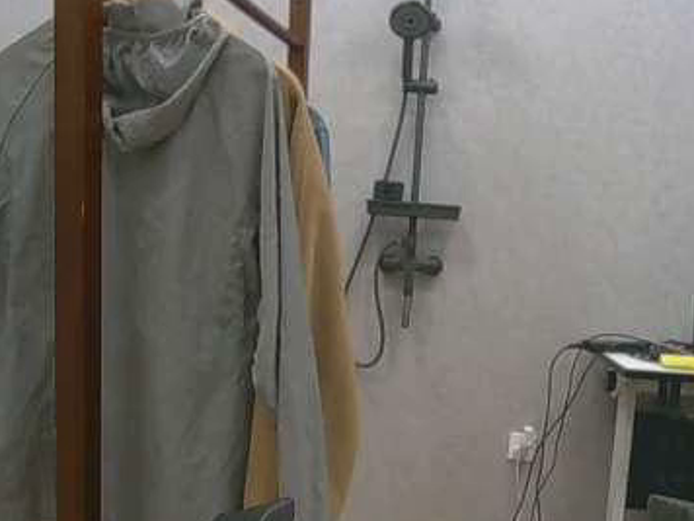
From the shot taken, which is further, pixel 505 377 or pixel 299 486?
pixel 505 377

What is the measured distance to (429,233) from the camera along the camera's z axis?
240.6 centimetres

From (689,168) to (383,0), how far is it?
1.068 metres

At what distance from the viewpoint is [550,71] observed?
2.355 meters

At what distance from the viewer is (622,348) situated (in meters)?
2.096

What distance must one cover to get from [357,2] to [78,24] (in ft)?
5.333

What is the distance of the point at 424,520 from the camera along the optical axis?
242.5 cm

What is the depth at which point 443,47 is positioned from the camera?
7.844 ft

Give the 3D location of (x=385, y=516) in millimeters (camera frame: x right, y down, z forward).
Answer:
(122, 833, 2439)

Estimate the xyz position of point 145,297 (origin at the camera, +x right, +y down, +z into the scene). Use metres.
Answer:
(-0.248, 0.049, 0.989)

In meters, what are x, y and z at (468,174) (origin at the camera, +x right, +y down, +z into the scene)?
(0.379, -0.262, 2.388)

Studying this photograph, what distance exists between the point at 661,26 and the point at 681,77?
163mm

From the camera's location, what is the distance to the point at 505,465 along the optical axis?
2393 millimetres

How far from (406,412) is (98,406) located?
1587mm

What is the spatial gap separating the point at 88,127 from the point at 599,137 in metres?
1.791

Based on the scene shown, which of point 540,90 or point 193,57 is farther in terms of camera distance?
point 540,90

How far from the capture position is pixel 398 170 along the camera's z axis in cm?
241.1

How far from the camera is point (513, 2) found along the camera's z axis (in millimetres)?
2364

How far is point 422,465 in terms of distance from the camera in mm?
2423

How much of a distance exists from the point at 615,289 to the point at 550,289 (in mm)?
203

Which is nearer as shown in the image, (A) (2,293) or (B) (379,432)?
(A) (2,293)
